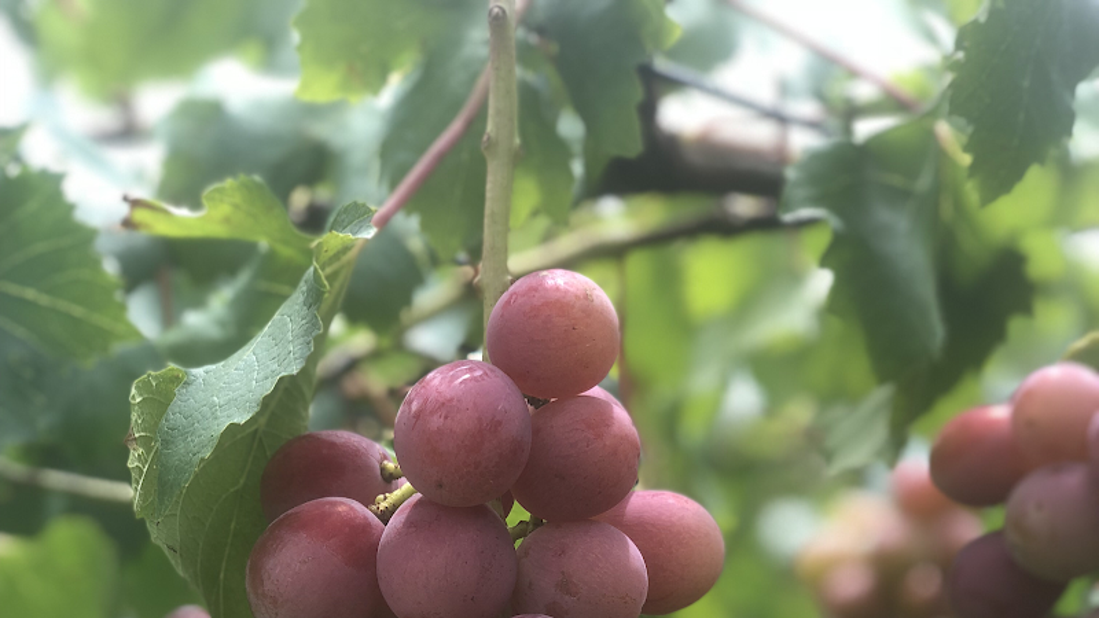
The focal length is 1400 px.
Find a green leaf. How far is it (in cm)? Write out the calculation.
Pixel: (879, 241)
Edge pixels: (863, 144), (904, 372)
Apparent size = √((904 - 863)² + (372 - 144)²) = 232 px
Physical size ≈ 6.5 cm
Distance from the camera = focal length × physical size / apparent size = 1400 × 6.5 / 232 = 39.2 cm
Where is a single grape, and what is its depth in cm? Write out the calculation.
Pixel: (463, 434)
Edge pixels: (443, 503), (482, 363)
Apparent size = √((482 - 443)² + (503 - 363)²) = 145 px
Physical size ≈ 2.7 cm
Distance from the camera = focal length × physical size / apparent size = 1400 × 2.7 / 145 = 26.1 cm
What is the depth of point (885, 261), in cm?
39.1
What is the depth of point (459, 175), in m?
0.393
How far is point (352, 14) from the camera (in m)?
0.394
